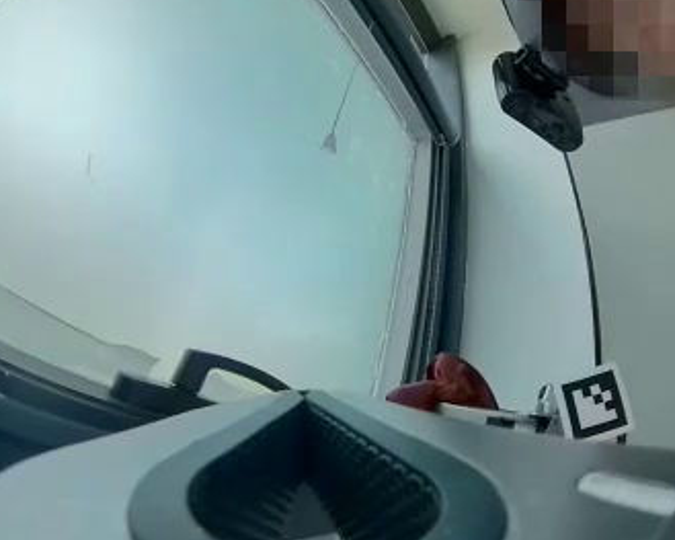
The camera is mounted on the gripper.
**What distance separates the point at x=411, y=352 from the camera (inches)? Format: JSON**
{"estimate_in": 22.2}

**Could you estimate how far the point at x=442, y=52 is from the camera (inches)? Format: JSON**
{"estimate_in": 41.8}

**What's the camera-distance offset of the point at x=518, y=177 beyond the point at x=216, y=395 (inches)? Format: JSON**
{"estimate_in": 16.3}

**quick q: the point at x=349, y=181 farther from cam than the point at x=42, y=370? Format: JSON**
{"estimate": true}

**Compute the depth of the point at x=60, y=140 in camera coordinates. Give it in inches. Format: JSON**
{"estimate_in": 7.3}

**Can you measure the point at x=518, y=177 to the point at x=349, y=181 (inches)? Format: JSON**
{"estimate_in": 18.4}

